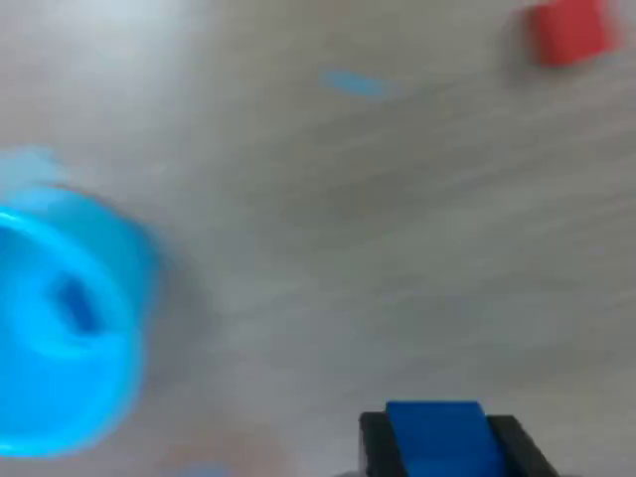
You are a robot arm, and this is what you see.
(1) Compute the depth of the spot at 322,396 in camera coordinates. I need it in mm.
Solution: 316
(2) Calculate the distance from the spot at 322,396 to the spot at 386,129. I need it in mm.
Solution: 140
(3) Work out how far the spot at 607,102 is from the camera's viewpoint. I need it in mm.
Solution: 277
